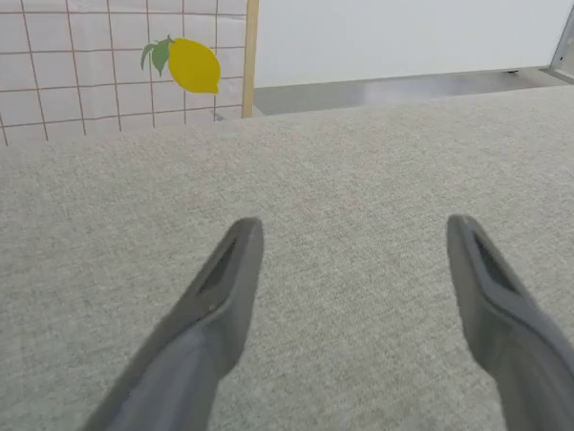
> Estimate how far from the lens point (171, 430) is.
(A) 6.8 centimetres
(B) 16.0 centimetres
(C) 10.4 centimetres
A
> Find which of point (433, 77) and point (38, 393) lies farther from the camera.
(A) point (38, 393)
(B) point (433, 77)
B
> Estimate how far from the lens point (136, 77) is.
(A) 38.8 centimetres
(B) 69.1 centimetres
B
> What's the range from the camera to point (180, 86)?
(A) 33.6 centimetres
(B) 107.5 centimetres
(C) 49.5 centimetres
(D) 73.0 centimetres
D
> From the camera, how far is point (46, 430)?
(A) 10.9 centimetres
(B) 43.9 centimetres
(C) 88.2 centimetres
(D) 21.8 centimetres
A
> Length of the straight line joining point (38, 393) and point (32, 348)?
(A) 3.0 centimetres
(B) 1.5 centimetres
B
